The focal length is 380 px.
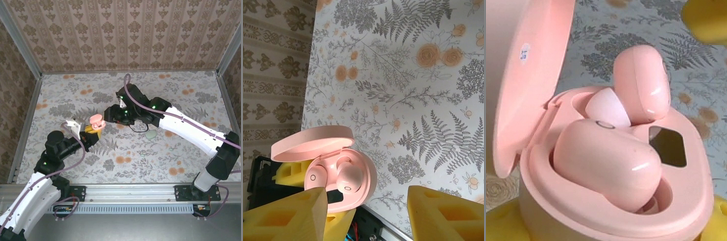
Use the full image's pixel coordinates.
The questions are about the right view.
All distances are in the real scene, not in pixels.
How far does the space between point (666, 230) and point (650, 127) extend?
31 mm

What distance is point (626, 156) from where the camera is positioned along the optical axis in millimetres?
69

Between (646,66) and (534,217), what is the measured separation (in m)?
0.05

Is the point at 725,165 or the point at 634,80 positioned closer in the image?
the point at 634,80

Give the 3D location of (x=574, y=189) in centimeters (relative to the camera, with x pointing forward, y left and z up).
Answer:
(6.8, 0.6, -1.2)

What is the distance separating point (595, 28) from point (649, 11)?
0.16m

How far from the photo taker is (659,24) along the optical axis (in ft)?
2.18

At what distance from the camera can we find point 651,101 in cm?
9.3

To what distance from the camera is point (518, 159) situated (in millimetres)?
84

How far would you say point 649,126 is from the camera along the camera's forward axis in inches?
3.62

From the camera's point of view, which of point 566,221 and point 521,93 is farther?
point 521,93

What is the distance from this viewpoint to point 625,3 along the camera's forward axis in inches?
27.02

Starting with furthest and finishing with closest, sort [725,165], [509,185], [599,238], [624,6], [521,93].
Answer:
[624,6] > [725,165] > [509,185] > [521,93] > [599,238]

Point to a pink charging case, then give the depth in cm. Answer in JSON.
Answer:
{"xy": [614, 228], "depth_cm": 6.3}

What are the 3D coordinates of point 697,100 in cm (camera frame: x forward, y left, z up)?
(53.2, -12.6, 2.9)

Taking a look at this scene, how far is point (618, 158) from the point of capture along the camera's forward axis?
0.225ft

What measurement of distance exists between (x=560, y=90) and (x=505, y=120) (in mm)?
378

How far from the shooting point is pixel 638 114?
0.306ft
